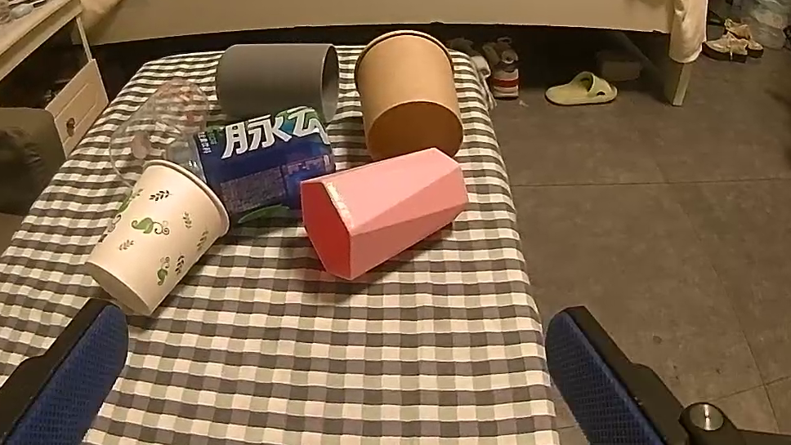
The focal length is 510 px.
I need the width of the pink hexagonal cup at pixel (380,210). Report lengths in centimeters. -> About 5.8 cm.
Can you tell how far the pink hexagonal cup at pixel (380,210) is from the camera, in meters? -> About 0.289 m.
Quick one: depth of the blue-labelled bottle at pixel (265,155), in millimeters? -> About 329 mm.
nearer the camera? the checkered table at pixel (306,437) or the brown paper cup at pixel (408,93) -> The checkered table.
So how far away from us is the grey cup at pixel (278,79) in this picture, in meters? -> About 0.426 m.
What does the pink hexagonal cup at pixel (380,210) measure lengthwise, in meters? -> About 0.108 m.
